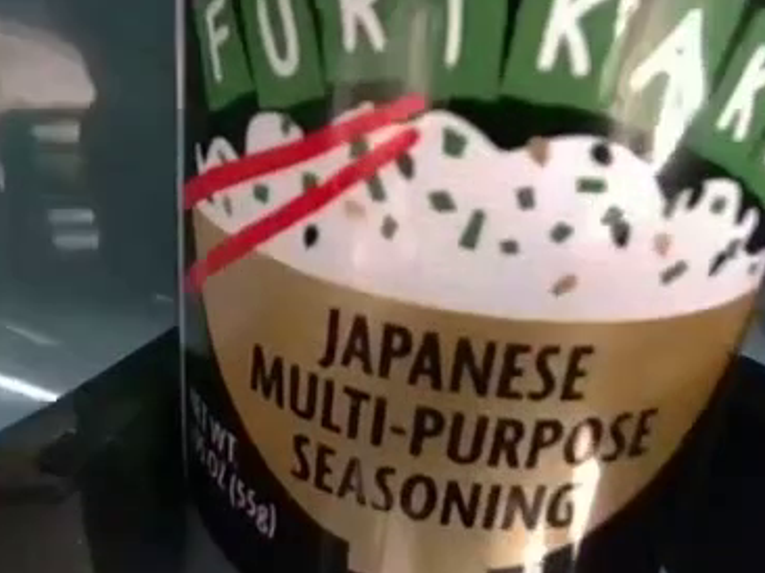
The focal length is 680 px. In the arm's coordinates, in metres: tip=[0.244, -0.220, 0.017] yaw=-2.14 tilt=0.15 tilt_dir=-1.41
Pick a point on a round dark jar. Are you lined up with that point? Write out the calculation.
Round dark jar: at (488, 262)
Spot straight below the gripper: (418, 333)
Error right in the image ~ -0.005 m (measured in the arm's xy plane; from this camera angle, the point appears right of the landing spot)
Error up in the image ~ 0.028 m
Image right, in the arm's axes = (cos(yaw), sin(yaw)) = (cos(-2.14), sin(-2.14)) = (-0.539, -0.842)
Image up, in the arm's axes = (-sin(yaw), cos(yaw)) = (0.842, -0.539)
Move = error right * image right + error up * image up = -0.005 * (-0.539, -0.842) + 0.028 * (0.842, -0.539) = (0.026, -0.011) m
Goal = tip + move = (0.244, -0.220) + (0.026, -0.011) = (0.270, -0.231) m
Distance to move = sqrt(0.026**2 + (-0.011)**2) = 0.028 m
Lined up (within 0.02 m)? 0.028 >= 0.02, so no
